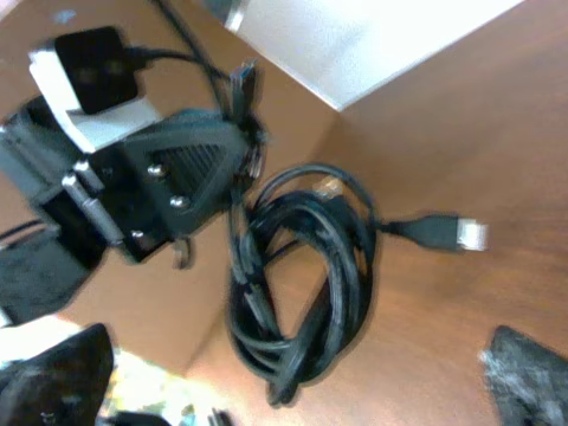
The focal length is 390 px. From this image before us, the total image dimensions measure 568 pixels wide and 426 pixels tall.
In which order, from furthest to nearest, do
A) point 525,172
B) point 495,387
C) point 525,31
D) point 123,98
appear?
point 525,31, point 525,172, point 123,98, point 495,387

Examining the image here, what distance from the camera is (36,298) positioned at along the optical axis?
287 millimetres

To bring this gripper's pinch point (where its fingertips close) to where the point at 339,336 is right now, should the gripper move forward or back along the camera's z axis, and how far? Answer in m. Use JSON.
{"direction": "forward", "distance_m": 0.069}

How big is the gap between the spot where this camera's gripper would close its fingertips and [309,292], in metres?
0.501

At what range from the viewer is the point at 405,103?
0.672m

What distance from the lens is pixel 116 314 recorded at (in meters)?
0.922

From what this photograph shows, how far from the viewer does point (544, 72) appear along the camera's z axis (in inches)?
15.29

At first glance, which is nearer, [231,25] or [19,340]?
[19,340]

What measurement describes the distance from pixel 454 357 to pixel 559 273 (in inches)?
3.94

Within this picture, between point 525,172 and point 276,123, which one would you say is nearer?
point 525,172

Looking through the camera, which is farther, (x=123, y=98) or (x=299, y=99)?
(x=299, y=99)

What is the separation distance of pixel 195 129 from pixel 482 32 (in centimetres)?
56.0

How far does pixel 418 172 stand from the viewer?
50.4 centimetres

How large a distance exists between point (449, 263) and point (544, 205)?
0.097m

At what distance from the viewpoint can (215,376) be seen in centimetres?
73.7

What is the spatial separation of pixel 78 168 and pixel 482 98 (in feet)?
1.502

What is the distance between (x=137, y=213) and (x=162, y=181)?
0.027 meters

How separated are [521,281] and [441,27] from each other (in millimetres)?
543

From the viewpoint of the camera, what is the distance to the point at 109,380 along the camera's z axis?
0.096m

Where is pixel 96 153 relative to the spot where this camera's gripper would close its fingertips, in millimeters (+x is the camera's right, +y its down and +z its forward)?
(-104, -66, 114)

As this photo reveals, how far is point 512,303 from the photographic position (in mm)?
279

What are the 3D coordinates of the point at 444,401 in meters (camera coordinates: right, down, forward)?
(0.122, 0.143, 0.285)

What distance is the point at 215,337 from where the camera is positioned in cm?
87.2

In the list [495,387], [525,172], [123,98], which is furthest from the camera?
[525,172]

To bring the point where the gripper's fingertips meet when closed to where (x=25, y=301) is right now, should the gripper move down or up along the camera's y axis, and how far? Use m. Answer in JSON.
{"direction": "down", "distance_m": 0.030}

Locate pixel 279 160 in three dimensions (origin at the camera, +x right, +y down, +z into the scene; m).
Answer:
(-0.010, -0.144, 1.051)

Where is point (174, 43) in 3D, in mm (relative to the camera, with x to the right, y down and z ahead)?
(-270, -422, 960)
